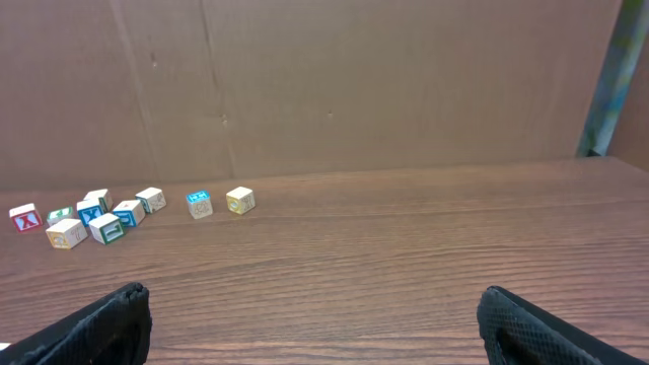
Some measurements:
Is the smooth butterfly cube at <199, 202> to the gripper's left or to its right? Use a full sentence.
Aligning the TCP with the smooth butterfly cube at <199, 202> requires a shift to the left.
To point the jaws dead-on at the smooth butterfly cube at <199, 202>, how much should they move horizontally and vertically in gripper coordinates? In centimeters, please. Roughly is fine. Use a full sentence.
In the gripper's frame, pointing the fingers straight at the smooth butterfly cube at <199, 202> calls for a shift of 19 centimeters left and 17 centimeters down.
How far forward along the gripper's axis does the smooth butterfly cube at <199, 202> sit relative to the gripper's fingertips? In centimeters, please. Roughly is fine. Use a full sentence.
Along where the gripper points, the separation between its tips and the smooth butterfly cube at <199, 202> is 37 centimeters.
